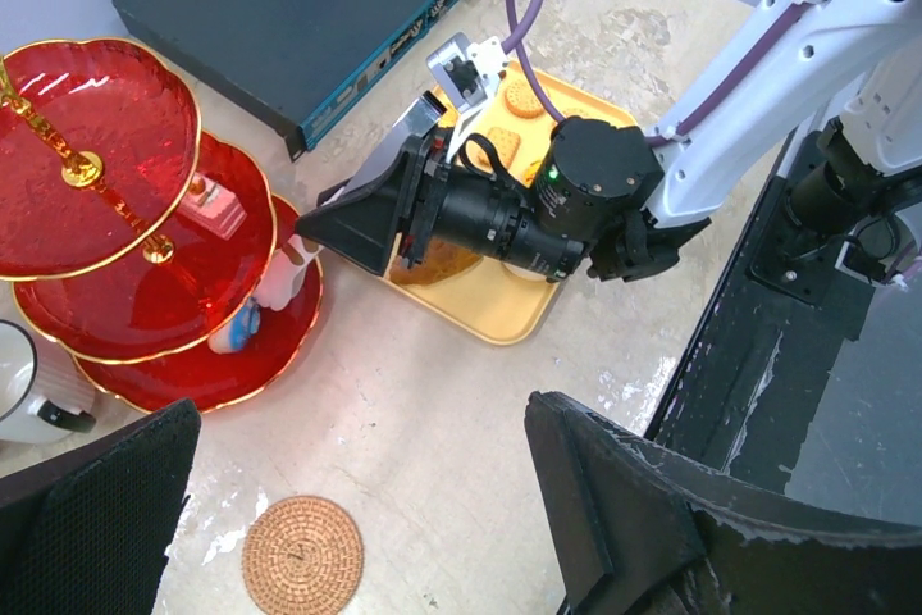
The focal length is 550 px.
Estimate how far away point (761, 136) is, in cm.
31.5
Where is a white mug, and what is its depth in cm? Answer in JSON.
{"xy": [1, 385], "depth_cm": 42.8}
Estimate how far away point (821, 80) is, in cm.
28.6
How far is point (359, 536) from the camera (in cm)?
45.9
